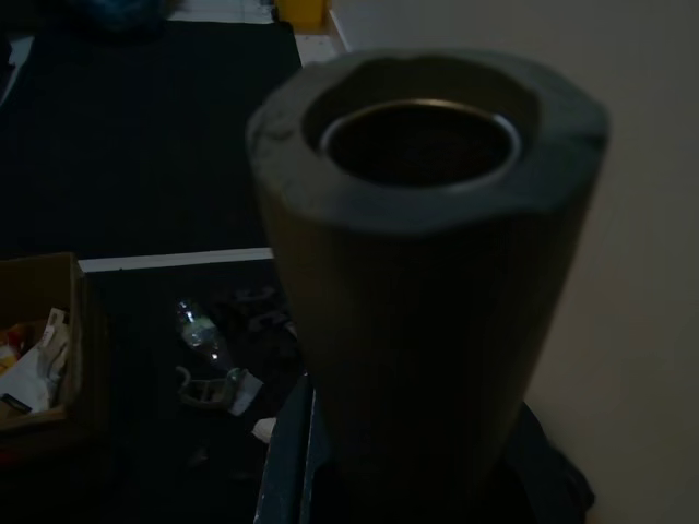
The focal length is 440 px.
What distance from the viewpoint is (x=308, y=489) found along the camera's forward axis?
2.60 inches

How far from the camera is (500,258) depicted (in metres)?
0.04

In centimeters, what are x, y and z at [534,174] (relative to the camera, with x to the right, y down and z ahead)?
(1.9, -0.9, 4.5)

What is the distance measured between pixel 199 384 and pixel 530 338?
0.84 metres

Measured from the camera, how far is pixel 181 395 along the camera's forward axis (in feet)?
2.59

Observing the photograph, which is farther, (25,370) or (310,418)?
(25,370)

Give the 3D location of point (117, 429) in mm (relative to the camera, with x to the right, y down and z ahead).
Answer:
(-397, 296, 769)

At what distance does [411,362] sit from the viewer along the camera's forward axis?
0.171 feet

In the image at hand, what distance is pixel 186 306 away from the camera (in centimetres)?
88.2

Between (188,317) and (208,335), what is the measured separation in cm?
5.7

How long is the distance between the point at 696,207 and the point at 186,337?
0.79m

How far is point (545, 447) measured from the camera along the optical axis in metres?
0.08

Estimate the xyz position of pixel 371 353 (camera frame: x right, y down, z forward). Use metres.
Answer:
(0.003, 0.011, 0.052)

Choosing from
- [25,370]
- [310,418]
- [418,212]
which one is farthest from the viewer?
[25,370]

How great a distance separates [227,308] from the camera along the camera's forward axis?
2.959 ft

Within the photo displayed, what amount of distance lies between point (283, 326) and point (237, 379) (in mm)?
146

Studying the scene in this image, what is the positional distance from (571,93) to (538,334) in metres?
0.03

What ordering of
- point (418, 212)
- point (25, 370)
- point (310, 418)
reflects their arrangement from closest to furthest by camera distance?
point (418, 212)
point (310, 418)
point (25, 370)

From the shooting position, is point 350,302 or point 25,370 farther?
point 25,370

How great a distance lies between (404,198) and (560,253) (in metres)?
0.02

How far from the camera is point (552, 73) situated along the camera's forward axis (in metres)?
0.06

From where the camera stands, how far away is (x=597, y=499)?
1.998ft

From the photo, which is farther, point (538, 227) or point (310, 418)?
point (310, 418)
